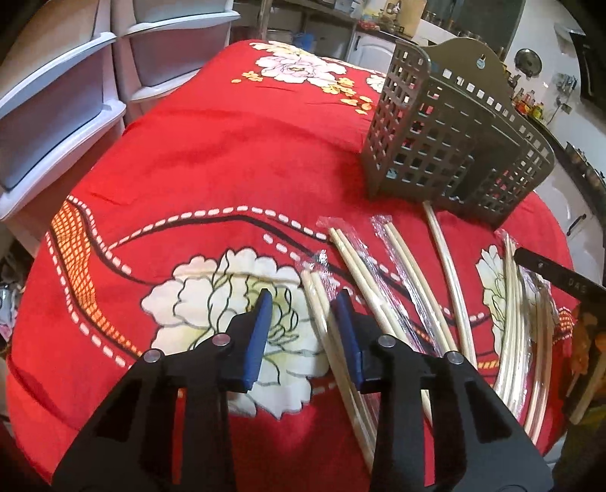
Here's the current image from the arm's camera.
- Along the viewing direction, how far away is the spot at (171, 162)?
a: 32.5 centimetres b: 66.9 centimetres c: 15.8 centimetres
- c: 15.8 centimetres
- Between the spot at (244, 279) and the spot at (250, 326), what's the distance?
a: 18.0 centimetres b: 6.4 centimetres c: 10.7 centimetres d: 3.8 centimetres
- d: 3.8 centimetres
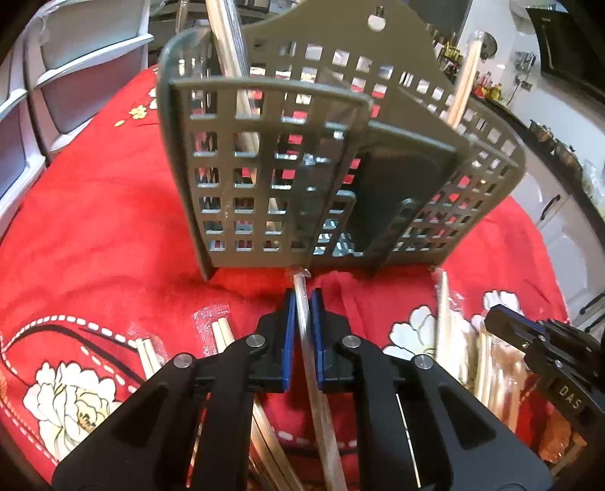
- Along the viewing direction, how far away is the spot at (460, 289)?
a: 6.8 centimetres b: 15.6 centimetres c: 10.3 centimetres d: 23.7 centimetres
- b: 15.6 centimetres
- Between the spot at (345, 389) and the spot at (460, 289), what's the distance?
a: 25.2 centimetres b: 14.9 centimetres
- b: 14.9 centimetres
